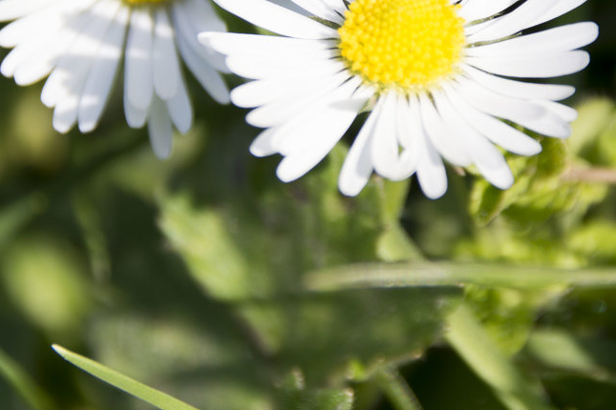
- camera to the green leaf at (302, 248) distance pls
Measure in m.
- 0.078 metres
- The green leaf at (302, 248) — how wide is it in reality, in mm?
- 12 millimetres
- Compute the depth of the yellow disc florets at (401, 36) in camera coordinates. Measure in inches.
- 2.7 inches
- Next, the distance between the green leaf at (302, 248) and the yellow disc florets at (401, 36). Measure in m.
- 0.017 metres
